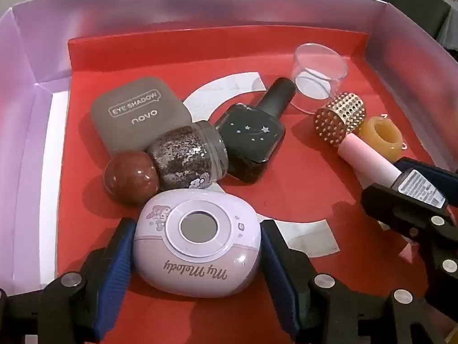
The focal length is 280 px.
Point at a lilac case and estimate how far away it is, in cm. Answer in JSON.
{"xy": [197, 256], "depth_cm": 9.4}
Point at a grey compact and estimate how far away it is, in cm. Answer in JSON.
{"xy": [138, 115], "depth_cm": 14.3}
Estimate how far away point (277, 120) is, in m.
0.147
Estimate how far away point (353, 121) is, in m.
0.153
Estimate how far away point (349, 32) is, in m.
0.205
